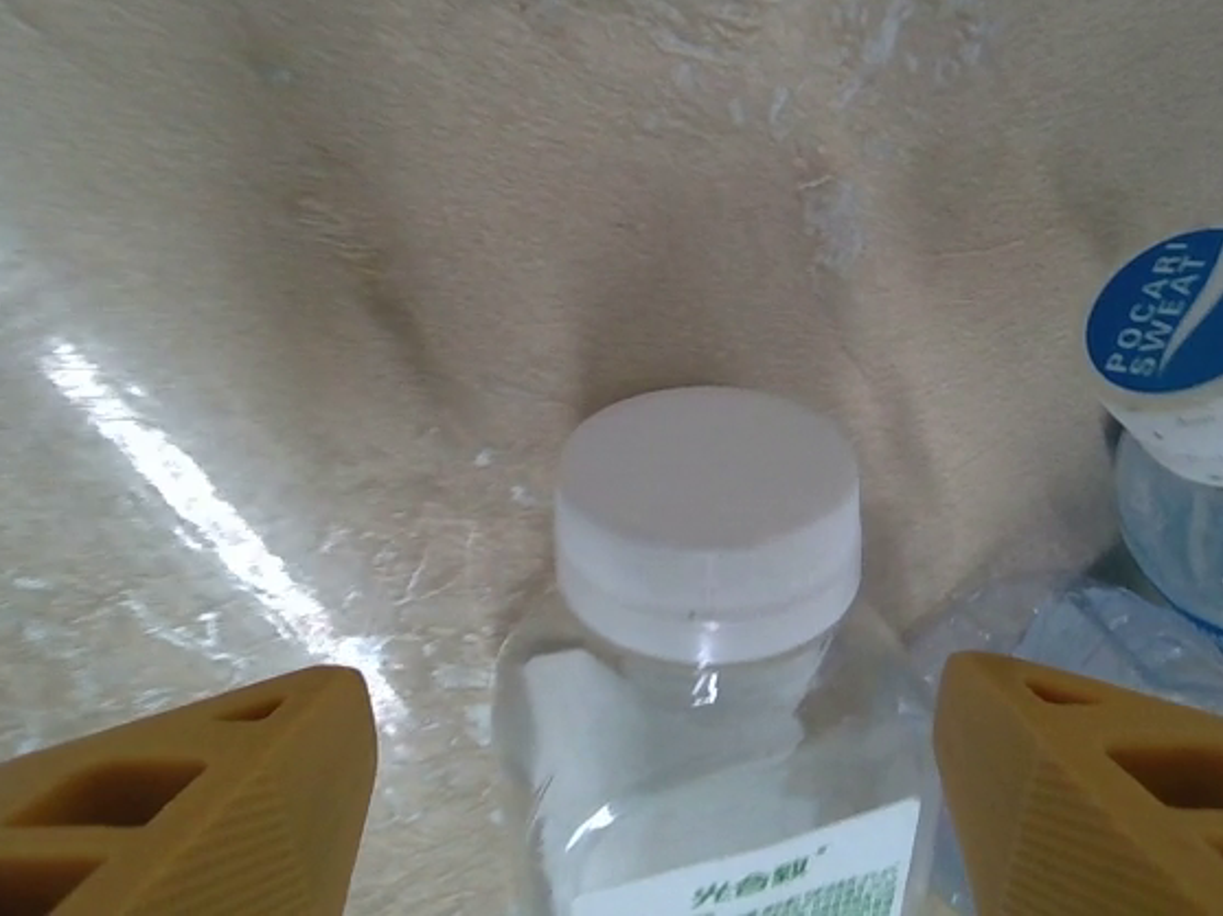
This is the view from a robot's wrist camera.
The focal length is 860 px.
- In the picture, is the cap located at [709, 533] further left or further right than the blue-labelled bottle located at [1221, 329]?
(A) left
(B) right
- A
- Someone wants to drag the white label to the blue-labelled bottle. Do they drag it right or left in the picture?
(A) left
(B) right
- B
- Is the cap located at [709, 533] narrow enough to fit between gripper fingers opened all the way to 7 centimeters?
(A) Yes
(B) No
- A
